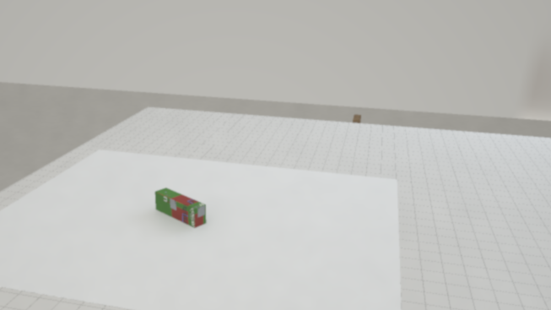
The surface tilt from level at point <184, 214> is 90 degrees.
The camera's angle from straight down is 72 degrees.
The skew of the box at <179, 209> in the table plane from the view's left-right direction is 40 degrees.
